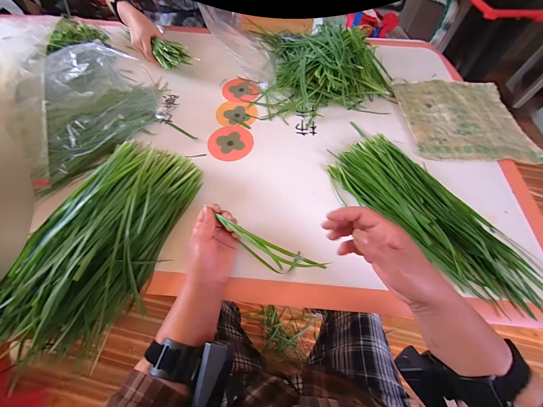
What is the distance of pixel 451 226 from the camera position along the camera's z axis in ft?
1.24

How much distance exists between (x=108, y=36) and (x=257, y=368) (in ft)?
3.11

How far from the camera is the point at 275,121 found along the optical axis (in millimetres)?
523

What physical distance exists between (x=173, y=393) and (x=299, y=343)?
78.2cm

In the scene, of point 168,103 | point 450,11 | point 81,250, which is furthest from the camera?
point 450,11

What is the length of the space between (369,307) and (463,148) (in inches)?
15.16

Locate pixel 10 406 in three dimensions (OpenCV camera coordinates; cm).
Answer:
(-81.1, 63.3, 71.7)

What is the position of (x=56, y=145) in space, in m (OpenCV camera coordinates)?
(-0.370, -0.101, 0.397)

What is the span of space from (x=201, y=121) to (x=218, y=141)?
0.08 metres

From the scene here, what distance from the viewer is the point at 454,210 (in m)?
0.39

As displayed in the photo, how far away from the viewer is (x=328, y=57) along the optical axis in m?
0.54

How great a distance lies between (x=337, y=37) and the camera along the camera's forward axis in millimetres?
577

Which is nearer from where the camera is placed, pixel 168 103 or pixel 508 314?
pixel 508 314

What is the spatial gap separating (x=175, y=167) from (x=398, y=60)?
0.68 metres

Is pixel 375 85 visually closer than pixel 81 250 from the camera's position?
No

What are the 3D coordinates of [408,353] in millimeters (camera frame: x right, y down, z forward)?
(157, 172, 264)

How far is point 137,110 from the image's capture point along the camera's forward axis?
0.48 metres

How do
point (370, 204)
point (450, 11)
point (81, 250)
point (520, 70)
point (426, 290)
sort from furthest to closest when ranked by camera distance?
1. point (520, 70)
2. point (450, 11)
3. point (370, 204)
4. point (81, 250)
5. point (426, 290)

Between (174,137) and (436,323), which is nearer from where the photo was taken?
(436,323)

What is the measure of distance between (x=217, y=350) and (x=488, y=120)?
719mm

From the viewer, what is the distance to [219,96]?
0.56m

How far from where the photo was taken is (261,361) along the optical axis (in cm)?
48.5

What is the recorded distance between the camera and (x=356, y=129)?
0.51 m
